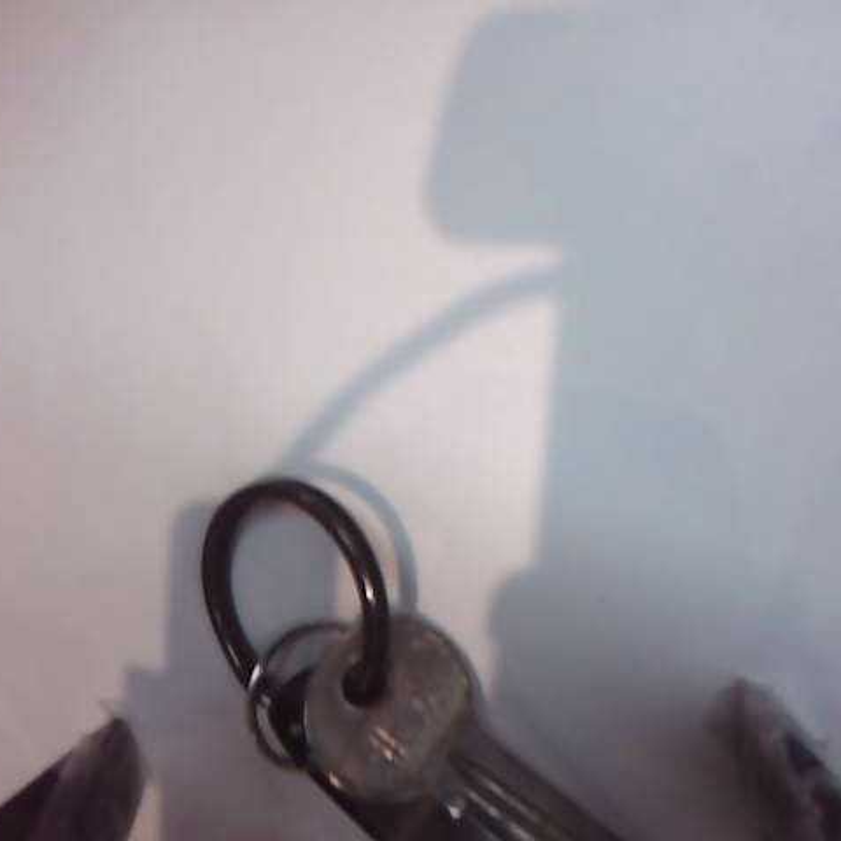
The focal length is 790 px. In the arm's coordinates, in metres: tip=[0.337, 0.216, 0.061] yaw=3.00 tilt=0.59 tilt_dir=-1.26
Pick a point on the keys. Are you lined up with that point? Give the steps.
Keys: at (358, 692)
Spot straight below the gripper: (487, 681)
Gap right in the picture ≈ -0.016 m
Gap up in the picture ≈ 0.000 m
Picture right, in the arm's axes = (cos(yaw), sin(yaw)) = (cos(3.00), sin(3.00)) = (-0.990, 0.141)
Picture up, in the arm's axes = (-sin(yaw), cos(yaw)) = (-0.141, -0.990)
Move = gap right · picture right + gap up · picture up = -0.016 · (-0.990, 0.141) + 0.000 · (-0.141, -0.990) = (0.016, -0.002) m
Goal = tip + move = (0.337, 0.216) + (0.016, -0.002) = (0.353, 0.214) m
Distance to move = √(0.016² + (-0.002)²) = 0.016 m
Lined up (within 0.02 m)? 0.016 < 0.02, so yes
